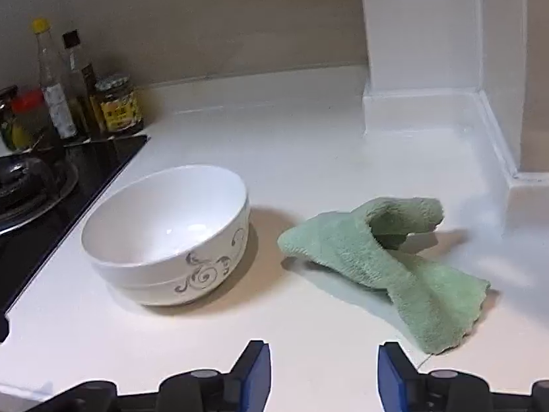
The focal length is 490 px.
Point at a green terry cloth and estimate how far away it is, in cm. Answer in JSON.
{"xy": [439, 300], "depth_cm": 36.1}
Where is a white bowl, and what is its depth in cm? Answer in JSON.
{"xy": [168, 238], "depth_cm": 48.7}
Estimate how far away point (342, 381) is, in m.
0.342
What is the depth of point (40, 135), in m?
0.784
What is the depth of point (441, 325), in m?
0.345
